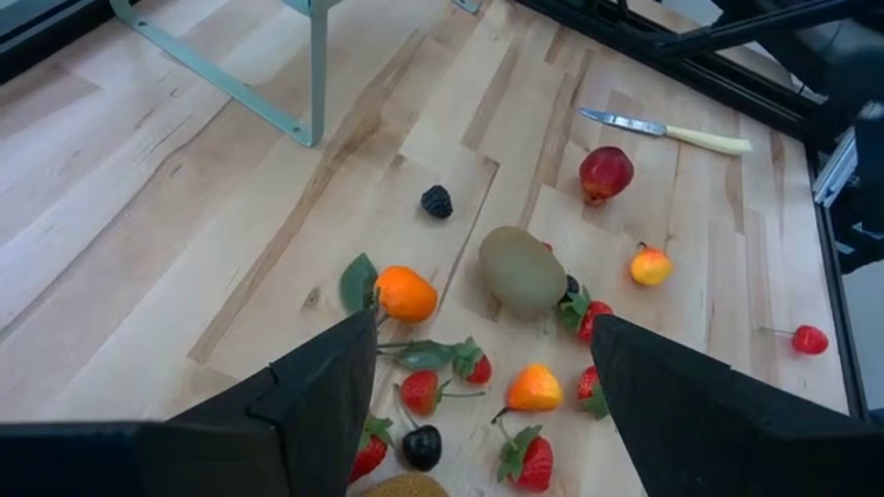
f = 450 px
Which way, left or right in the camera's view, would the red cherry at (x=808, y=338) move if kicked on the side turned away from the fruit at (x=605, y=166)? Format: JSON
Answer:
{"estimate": "left"}
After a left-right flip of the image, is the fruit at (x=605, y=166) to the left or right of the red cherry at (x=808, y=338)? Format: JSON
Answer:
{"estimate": "right"}
